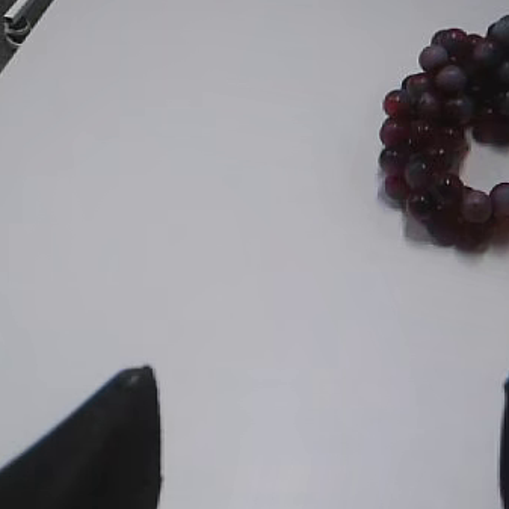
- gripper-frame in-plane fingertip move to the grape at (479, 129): right 4.2 inches / down 1.7 inches
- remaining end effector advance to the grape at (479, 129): 15.9 inches
